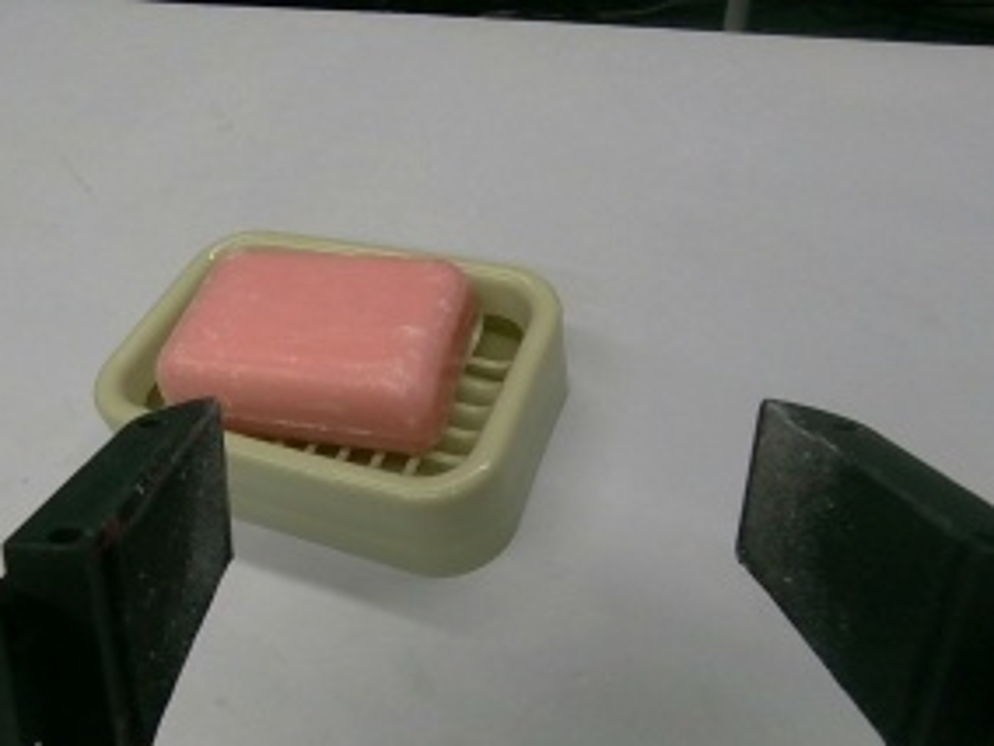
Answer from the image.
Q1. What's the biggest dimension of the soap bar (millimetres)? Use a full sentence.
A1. Measured end to end, the soap bar is approximately 76 mm.

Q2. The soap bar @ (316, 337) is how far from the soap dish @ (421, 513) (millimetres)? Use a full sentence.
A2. Between the soap dish @ (421, 513) and the soap bar @ (316, 337), the distance is 53 mm.

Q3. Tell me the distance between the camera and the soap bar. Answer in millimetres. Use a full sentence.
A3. Seen from the camera, the soap bar lies at a depth of 194 mm.

